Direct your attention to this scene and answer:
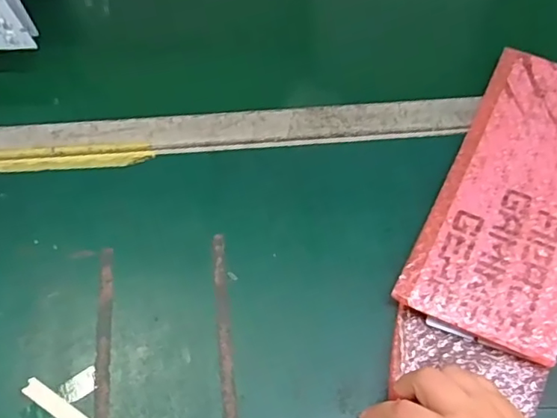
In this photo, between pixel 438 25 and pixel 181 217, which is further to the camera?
pixel 438 25

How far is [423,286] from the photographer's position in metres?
0.387

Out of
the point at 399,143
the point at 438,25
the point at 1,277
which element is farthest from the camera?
the point at 438,25

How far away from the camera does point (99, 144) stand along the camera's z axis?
0.491 meters

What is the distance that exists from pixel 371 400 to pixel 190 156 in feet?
0.817

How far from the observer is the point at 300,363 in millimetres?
376

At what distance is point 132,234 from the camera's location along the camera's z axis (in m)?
0.442

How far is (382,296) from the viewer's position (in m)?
0.396

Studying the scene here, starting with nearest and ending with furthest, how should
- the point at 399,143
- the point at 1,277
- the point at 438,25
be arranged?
the point at 1,277 < the point at 399,143 < the point at 438,25

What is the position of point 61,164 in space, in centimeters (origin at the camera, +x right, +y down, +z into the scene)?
(-17.7, -3.2, 48.5)

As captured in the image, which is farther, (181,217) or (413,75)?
(413,75)

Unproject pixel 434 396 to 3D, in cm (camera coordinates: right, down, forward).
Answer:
(9.5, 11.4, 31.1)

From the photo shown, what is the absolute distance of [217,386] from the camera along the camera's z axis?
370 mm

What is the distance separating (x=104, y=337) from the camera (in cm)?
39.7

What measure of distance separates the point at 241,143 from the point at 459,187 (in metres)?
0.185

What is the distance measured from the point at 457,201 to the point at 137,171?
26.0cm

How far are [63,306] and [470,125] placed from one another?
0.359m

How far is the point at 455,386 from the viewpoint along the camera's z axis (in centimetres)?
31.5

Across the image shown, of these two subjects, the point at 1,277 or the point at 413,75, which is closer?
the point at 1,277

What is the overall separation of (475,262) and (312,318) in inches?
5.10

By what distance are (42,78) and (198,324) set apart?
14.02 inches

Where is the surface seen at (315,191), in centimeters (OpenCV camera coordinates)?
(3.3, -1.1, 45.9)

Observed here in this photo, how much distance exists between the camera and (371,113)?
1.623 ft
